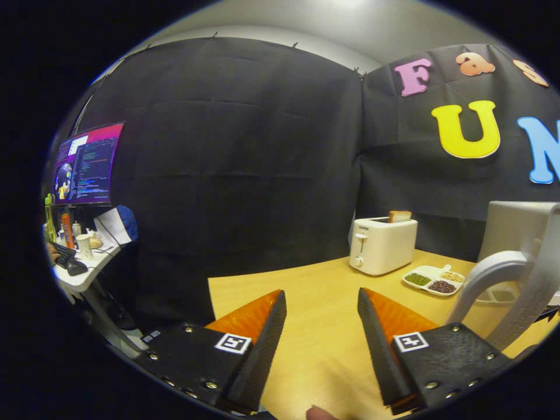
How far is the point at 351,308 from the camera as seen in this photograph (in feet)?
1.01

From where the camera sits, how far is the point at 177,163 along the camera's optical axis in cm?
69.0

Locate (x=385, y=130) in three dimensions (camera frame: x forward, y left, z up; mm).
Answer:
(797, -516, 488)

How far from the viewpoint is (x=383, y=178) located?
82.3 centimetres

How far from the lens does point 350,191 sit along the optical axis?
93.7 cm

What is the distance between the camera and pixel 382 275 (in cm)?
43.4

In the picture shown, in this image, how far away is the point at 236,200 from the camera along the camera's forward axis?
0.79m

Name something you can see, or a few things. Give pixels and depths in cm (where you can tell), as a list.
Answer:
- curved grey door handle (499, 267)
- light wooden tabletop (306, 291): 39.4 cm

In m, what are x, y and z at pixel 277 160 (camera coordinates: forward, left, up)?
(0.822, 0.018, 0.249)

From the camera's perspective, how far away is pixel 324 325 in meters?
0.26

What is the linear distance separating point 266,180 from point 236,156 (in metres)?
0.18

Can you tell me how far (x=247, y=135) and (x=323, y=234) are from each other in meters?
0.64

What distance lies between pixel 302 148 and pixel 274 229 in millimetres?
446

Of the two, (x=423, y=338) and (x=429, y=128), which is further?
(x=429, y=128)

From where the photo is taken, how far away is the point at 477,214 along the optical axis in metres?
0.40

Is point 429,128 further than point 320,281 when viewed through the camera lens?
Yes

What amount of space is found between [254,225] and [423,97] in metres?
1.07

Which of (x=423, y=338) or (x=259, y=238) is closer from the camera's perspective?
(x=423, y=338)
